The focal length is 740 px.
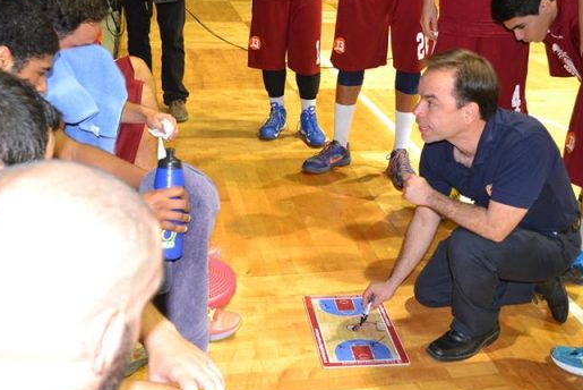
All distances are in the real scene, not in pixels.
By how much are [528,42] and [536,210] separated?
0.91m

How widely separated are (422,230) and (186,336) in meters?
0.99

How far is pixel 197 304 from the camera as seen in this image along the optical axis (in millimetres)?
2023

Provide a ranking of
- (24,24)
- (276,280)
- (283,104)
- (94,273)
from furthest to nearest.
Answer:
(283,104), (276,280), (24,24), (94,273)

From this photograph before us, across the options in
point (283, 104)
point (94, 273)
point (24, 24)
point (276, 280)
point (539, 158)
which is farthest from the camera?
point (283, 104)

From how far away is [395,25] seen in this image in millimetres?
3827

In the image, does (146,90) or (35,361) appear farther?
(146,90)

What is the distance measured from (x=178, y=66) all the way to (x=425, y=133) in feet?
8.00

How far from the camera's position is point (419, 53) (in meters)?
3.82

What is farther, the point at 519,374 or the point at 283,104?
the point at 283,104

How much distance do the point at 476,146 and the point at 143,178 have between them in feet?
3.70

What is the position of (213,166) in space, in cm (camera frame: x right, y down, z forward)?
(-41, -15, 393)

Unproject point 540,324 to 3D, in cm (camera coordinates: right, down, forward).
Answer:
(92, 48, 278)

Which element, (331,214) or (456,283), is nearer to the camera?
(456,283)

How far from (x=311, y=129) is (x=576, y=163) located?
5.50 feet

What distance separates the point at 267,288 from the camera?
2881 millimetres

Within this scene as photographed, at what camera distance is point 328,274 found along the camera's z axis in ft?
9.86

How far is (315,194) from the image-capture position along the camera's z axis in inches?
145

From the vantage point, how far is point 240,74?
5580 mm

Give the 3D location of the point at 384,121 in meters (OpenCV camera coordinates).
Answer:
(0.59, -0.47, 4.74)

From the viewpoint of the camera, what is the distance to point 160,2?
445 cm

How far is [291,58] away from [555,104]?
2.17 metres

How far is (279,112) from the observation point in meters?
4.36
